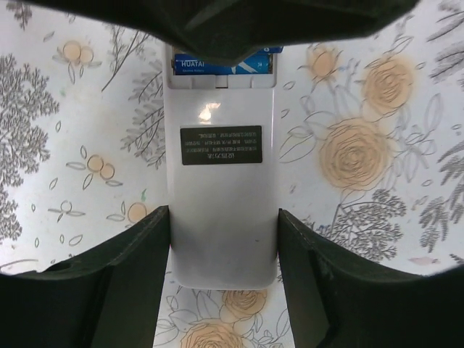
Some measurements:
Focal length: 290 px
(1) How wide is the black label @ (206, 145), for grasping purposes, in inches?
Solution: About 0.6 in.
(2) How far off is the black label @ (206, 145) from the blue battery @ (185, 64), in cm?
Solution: About 3.6 cm.
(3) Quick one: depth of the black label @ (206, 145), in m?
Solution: About 0.128 m.
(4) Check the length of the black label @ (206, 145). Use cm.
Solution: About 3.6 cm.
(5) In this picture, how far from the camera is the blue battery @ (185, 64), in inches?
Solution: About 4.8 in.
